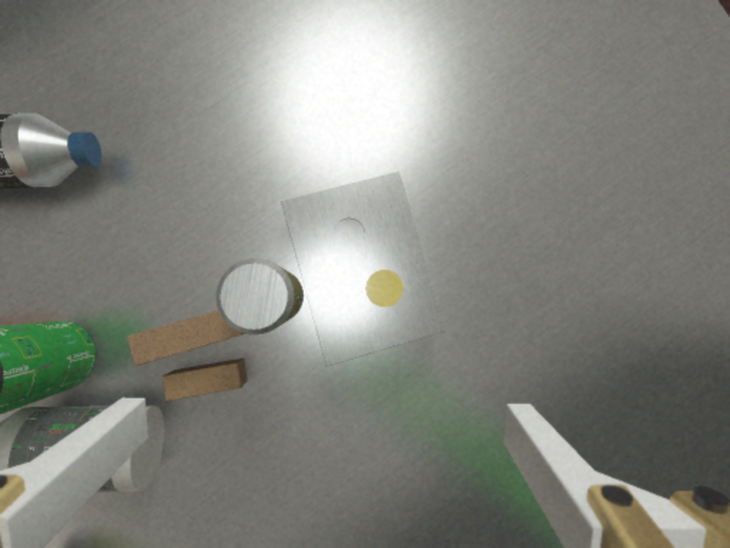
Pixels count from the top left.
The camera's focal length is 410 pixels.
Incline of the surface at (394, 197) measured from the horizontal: 0 deg
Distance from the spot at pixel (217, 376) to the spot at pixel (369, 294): 16 cm
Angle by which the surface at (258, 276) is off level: 0 deg
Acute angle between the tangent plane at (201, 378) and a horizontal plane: 0 deg
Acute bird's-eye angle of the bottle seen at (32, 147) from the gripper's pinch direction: 5 deg
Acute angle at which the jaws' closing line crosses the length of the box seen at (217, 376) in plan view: 10 deg
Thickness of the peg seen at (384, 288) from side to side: 3 cm
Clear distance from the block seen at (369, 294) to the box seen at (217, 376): 8 cm
